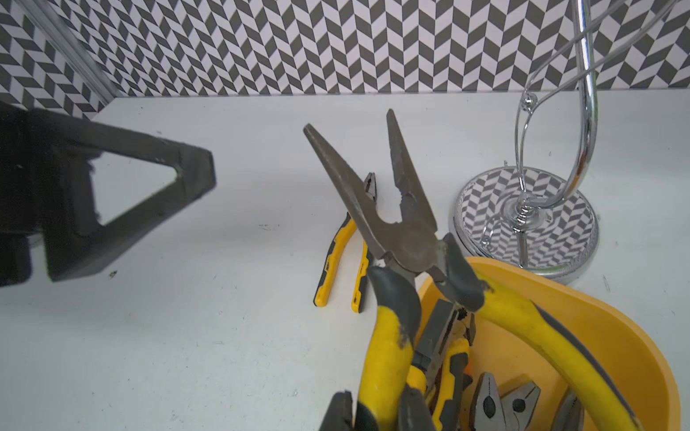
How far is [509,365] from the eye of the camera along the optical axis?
0.764 feet

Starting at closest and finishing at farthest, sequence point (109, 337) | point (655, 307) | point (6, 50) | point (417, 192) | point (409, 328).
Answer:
point (409, 328) → point (417, 192) → point (655, 307) → point (109, 337) → point (6, 50)

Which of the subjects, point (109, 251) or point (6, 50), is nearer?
point (109, 251)

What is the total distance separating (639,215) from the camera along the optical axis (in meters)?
0.30

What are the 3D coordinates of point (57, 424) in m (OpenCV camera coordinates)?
(-0.263, 0.179, 0.273)

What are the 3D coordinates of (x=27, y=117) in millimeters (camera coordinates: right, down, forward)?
(-128, -36, 128)

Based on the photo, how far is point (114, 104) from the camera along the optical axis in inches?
26.45

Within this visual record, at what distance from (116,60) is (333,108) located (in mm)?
487

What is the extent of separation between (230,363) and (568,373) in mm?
274

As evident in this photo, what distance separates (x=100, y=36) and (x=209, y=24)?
0.842 ft

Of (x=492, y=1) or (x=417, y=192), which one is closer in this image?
(x=417, y=192)

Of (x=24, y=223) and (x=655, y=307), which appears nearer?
(x=24, y=223)

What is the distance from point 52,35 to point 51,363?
0.62 m

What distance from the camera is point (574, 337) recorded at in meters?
0.10

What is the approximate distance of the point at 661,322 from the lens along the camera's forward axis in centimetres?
23.8

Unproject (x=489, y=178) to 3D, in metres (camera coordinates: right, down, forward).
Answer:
(0.170, -0.039, 0.340)

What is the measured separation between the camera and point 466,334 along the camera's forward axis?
0.729 feet

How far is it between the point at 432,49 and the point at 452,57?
3.5cm

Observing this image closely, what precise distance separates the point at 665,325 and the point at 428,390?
0.23 metres

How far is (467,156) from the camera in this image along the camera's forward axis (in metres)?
0.40

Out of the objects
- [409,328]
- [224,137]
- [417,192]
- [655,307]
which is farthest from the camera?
[224,137]

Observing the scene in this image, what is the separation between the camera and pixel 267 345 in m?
0.28

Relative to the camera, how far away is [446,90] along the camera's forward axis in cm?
51.0
